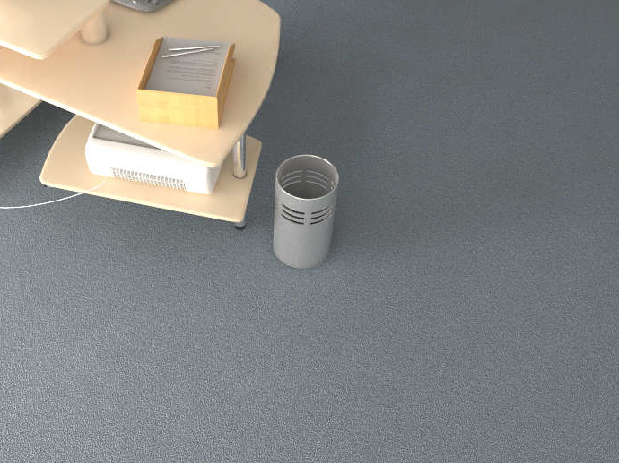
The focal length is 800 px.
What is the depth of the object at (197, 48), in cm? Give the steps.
Edge pixels: (168, 50), (221, 47)
Actual span ≈ 15.9 cm
Apparent span = √((221 - 168)² + (50 - 47)²) = 53 px
Distance = focal length · actual span / apparent span = 800 · 15.9 / 53 = 240.0 cm
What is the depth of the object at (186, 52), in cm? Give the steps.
Edge pixels: (161, 55), (219, 46)
Actual span ≈ 17.5 cm
Apparent span = √((219 - 161)² + (55 - 46)²) = 59 px
Distance = focal length · actual span / apparent span = 800 · 17.5 / 59 = 237.3 cm
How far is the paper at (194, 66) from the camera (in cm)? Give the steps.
Edge pixels: (146, 88), (231, 44)
Actual span ≈ 28.0 cm
Apparent span = √((231 - 146)² + (88 - 44)²) = 96 px
Distance = focal length · actual span / apparent span = 800 · 28.0 / 96 = 233.3 cm
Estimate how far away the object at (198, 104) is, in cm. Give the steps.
Edge pixels: (138, 102), (232, 73)
Actual span ≈ 29.0 cm
Apparent span = √((232 - 138)² + (102 - 73)²) = 98 px
Distance = focal length · actual span / apparent span = 800 · 29.0 / 98 = 236.7 cm
